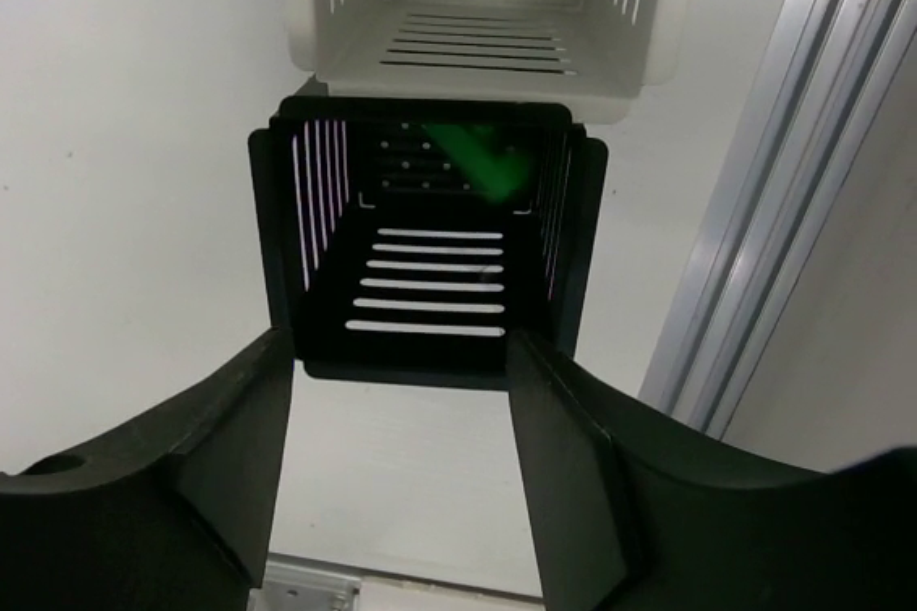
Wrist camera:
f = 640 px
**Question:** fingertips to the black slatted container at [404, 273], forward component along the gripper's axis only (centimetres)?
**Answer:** Something like 6.4 centimetres.

